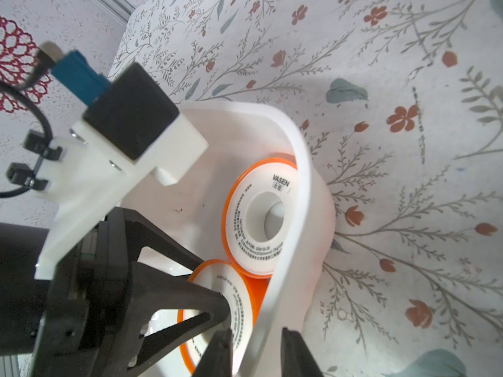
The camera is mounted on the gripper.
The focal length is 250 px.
Image-frame vertical shift to point the jaws at the roll at (259, 205) ... up
side shift to align with the roll at (259, 205) ... right 0.2 centimeters
the roll at (259, 205) z distance from camera ... 17.2 centimeters
